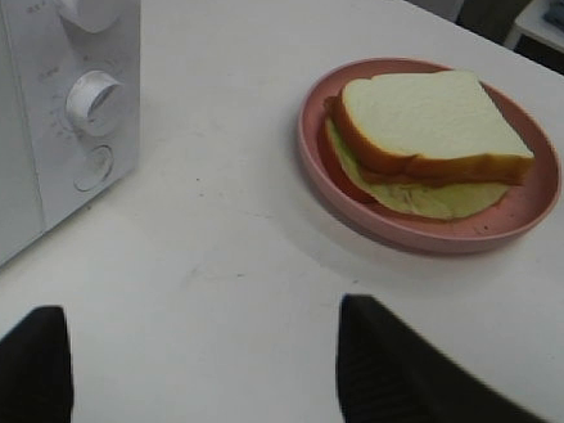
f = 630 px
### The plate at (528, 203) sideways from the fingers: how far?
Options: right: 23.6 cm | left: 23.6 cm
right: 23.6 cm

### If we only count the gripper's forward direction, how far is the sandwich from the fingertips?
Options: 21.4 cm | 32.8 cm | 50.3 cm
32.8 cm

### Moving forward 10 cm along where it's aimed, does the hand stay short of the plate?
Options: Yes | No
Yes

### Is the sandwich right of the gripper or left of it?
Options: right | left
right

